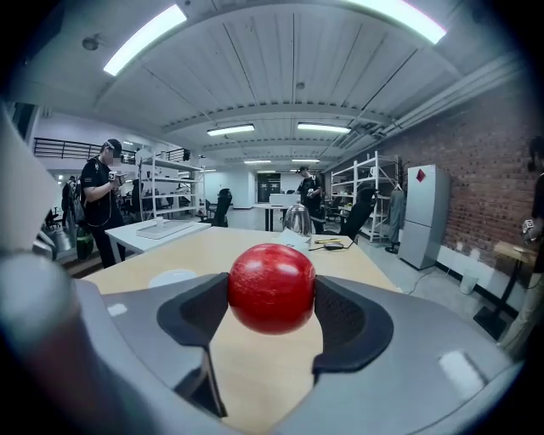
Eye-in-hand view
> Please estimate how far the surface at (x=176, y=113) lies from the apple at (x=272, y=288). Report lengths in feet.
12.1
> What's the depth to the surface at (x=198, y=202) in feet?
14.1
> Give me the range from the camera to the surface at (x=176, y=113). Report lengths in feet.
6.7
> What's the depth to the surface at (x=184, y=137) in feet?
10.7
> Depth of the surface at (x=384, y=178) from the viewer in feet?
7.3
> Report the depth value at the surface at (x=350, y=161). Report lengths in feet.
13.7
